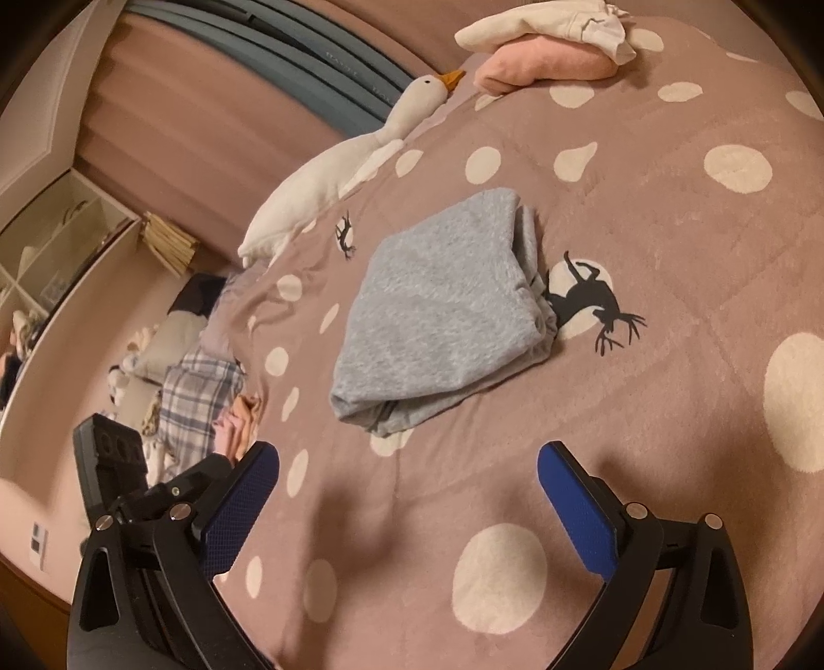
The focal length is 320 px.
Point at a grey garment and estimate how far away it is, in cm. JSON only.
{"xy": [450, 313], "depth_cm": 24.9}
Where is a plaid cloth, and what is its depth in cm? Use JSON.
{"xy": [201, 385], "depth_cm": 98.6}
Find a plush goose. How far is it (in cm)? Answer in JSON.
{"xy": [315, 184], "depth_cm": 71.1}
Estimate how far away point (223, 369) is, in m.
1.08
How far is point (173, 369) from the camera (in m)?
1.02
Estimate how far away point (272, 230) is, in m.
0.76
